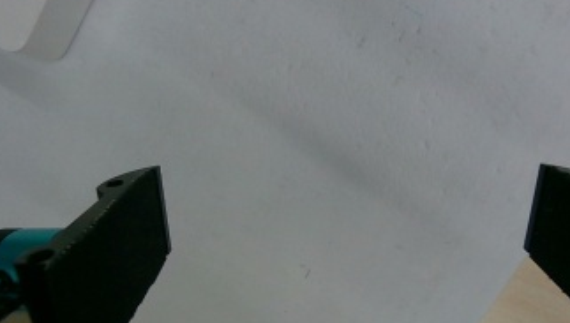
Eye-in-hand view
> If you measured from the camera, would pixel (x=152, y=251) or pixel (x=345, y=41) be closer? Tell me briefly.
Pixel (x=152, y=251), I think.
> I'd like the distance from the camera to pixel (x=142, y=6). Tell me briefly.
About 19.9 centimetres from the camera.
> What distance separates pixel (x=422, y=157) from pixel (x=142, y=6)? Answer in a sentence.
They're about 16.7 centimetres apart.
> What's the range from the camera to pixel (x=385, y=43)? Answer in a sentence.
That's 19.6 centimetres.
